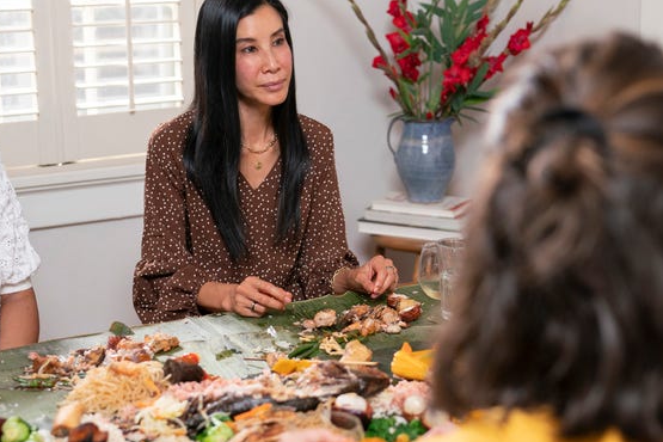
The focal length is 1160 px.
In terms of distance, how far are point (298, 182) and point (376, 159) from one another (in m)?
1.62

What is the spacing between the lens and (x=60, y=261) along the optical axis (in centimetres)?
399

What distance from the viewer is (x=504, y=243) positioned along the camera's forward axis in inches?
38.7

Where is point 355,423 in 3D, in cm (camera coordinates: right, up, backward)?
(4, -31, -175)

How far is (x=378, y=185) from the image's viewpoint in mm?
4762

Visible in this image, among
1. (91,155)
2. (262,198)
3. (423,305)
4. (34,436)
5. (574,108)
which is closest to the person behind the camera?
(574,108)

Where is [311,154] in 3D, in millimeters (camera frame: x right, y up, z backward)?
(-56, 184, -3240)

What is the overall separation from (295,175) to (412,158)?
48.6 inches

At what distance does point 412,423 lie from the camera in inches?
70.8

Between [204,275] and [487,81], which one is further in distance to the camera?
[487,81]

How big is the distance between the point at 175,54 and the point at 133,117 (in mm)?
274

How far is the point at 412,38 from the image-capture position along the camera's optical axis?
429 cm

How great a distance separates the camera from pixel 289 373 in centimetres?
207

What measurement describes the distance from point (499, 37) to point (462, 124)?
0.39m

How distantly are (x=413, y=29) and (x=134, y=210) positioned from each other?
1.23 m

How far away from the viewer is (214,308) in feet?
9.01

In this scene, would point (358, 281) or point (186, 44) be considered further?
point (186, 44)

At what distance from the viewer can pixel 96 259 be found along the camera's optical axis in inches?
160

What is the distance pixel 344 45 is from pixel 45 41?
119 cm

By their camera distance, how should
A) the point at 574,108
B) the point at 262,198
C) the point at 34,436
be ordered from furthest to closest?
the point at 262,198, the point at 34,436, the point at 574,108

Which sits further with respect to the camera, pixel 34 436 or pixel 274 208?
pixel 274 208

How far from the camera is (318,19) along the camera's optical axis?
14.6 ft

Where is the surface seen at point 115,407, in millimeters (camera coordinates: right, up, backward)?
(-351, -303, -1886)
